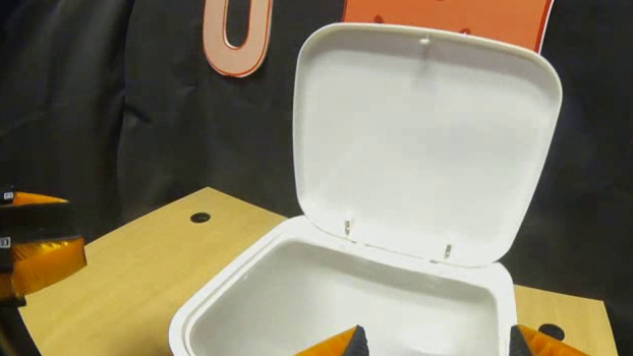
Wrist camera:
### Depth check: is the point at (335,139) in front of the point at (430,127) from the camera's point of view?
No.

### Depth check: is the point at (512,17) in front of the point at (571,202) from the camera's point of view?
Yes.

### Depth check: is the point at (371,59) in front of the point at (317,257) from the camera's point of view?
Yes.

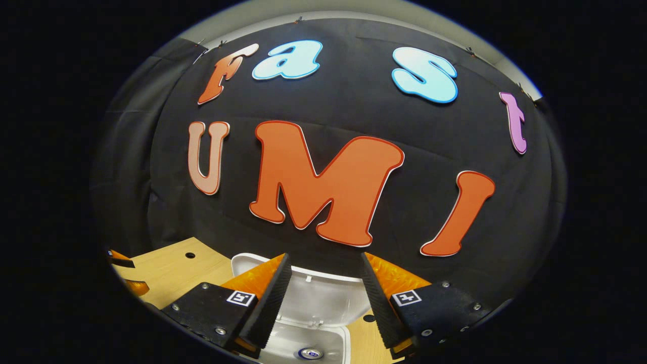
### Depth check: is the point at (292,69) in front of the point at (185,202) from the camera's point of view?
Yes.

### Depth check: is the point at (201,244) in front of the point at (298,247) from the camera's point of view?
No.

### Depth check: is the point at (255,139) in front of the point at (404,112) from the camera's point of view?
No.

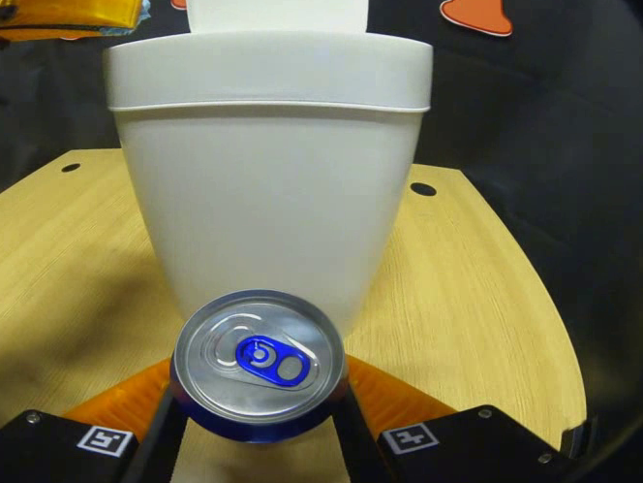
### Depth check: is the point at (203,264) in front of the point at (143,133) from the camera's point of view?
No.

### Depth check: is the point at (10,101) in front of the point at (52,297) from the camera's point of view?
No.

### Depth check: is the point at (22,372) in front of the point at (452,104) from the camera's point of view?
Yes.

